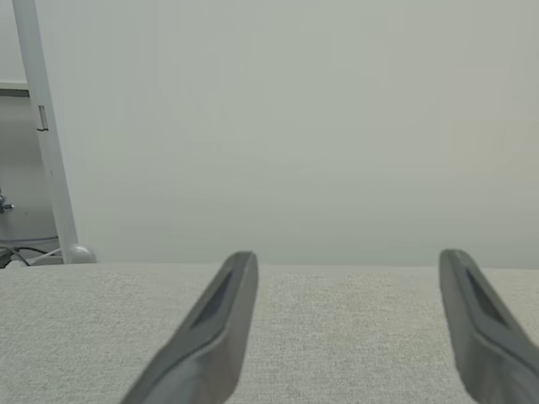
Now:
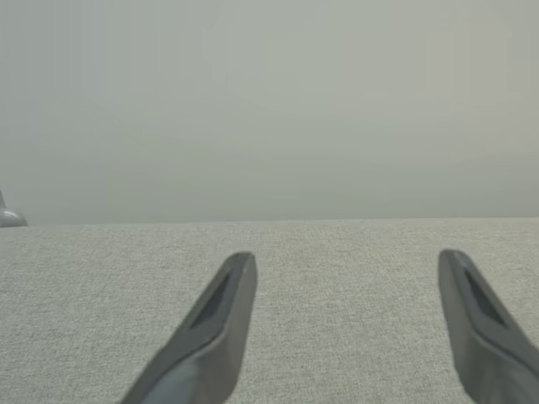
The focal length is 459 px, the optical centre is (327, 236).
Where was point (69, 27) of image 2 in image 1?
[148, 87]
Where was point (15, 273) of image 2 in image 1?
[102, 306]
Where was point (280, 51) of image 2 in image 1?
[333, 110]
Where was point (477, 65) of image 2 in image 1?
[517, 124]
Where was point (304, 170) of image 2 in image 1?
[351, 217]
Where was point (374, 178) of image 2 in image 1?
[416, 226]
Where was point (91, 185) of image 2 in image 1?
[155, 225]
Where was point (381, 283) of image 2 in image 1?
[427, 329]
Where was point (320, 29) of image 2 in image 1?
[371, 91]
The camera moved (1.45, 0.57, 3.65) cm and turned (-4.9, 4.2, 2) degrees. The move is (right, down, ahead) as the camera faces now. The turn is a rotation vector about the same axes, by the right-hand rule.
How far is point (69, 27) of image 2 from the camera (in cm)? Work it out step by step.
In image 1: (148, 87)
Lens distortion: too large to triangulate
Depth by eye ≈ 49.6 cm
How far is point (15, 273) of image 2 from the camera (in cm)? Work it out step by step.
In image 1: (102, 306)
Lens distortion: too large to triangulate
Depth by eye ≈ 31.2 cm
